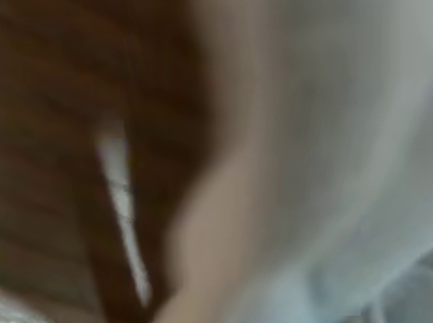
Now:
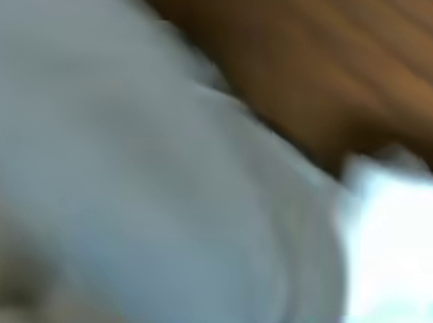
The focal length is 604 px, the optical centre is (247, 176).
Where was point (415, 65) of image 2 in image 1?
out of view
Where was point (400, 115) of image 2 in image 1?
out of view
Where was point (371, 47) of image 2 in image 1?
out of view
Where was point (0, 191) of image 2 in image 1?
out of view
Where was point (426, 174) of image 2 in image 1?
out of view
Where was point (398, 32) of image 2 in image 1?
out of view
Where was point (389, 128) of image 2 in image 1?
out of view
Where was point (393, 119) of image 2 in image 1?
out of view
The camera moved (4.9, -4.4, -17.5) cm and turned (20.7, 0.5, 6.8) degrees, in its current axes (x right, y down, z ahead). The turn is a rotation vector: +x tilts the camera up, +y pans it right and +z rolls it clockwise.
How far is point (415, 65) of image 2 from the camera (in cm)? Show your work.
Match in image 1: out of view, so can't triangulate
Depth ~ 25.3 cm
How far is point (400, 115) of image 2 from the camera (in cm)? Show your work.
Match in image 1: out of view, so can't triangulate
Depth ~ 25.7 cm
